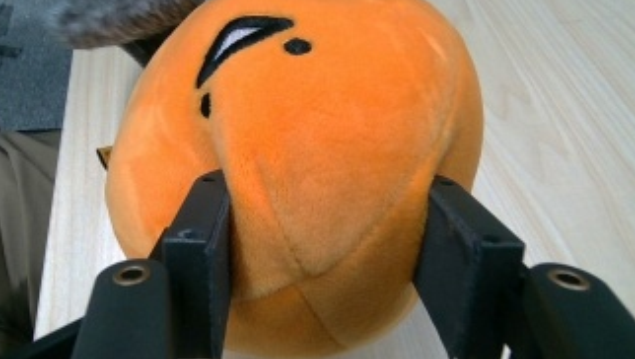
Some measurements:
From the viewpoint, pixel [28, 95] is farther than pixel [614, 73] by approximately 723 mm.
From the viewpoint, pixel [42, 186] is farther than pixel [371, 300] by approximately 180 mm.
Of pixel [184, 223] and pixel [365, 6], the one with the larger depth is pixel [365, 6].
The distance from the camera to the ball located at [306, 129] is 82 mm.
The distance from the ball located at [306, 129] to pixel [184, 223] is 29 mm.
From the viewpoint of this photo, pixel [286, 212] is 81 mm away.
